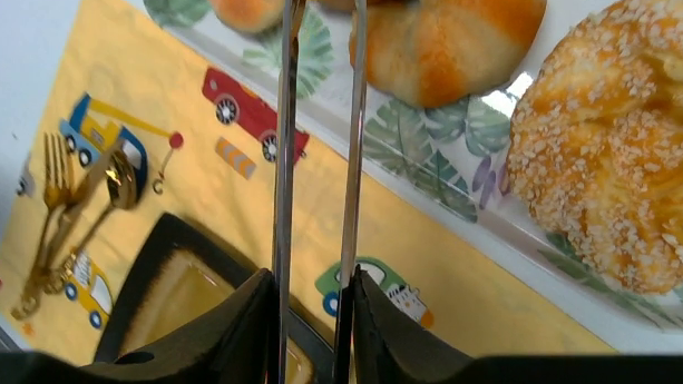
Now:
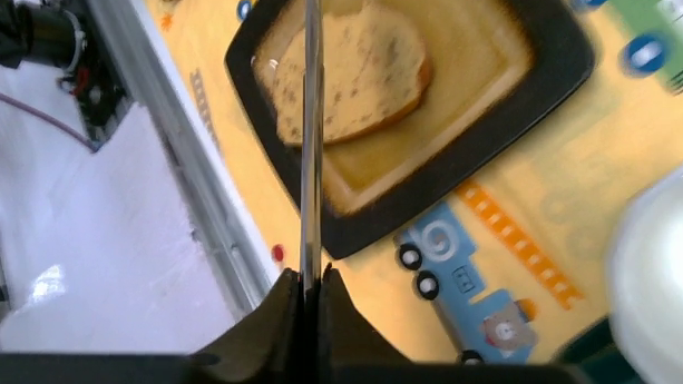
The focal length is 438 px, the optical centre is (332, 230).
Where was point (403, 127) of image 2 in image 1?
out of view
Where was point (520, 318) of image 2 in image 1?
out of view
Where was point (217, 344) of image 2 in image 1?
on the gripper
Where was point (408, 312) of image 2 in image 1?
out of view
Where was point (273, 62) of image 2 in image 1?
hidden
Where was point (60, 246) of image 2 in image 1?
out of view
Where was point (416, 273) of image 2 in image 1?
out of view
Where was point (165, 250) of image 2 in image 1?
out of view
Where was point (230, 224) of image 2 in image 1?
out of view
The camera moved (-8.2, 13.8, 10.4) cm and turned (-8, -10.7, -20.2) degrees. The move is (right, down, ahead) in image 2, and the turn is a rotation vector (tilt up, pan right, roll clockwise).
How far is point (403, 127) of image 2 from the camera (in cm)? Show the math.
In image 1: out of view, so can't triangulate
Depth: about 27.4 cm
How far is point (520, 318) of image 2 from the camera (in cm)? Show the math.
In image 1: out of view, so can't triangulate
Depth: about 24.8 cm
